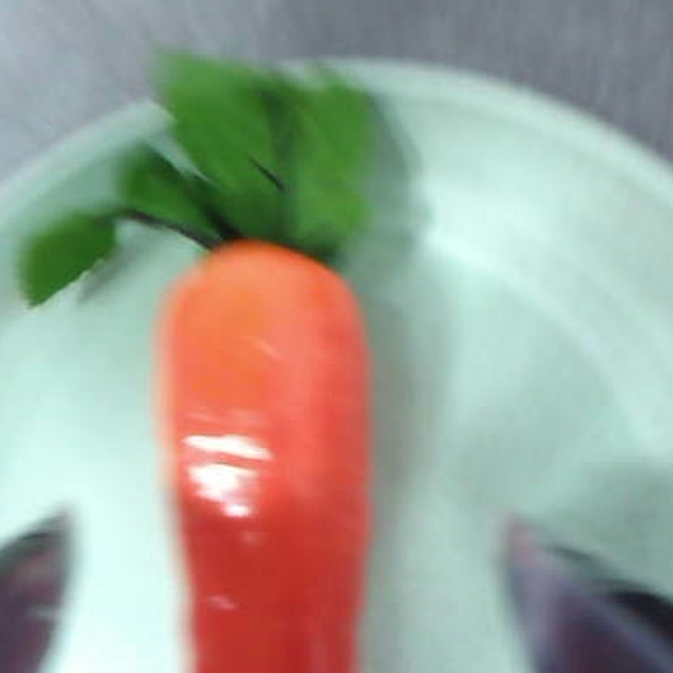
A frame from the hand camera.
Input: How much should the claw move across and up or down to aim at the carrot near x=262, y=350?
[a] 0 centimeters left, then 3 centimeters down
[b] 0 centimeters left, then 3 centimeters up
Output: b
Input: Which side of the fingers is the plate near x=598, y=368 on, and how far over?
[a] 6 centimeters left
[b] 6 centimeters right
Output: b
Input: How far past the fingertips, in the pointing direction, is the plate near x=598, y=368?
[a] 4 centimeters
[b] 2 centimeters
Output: a
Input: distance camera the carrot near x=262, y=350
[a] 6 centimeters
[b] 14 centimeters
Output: b
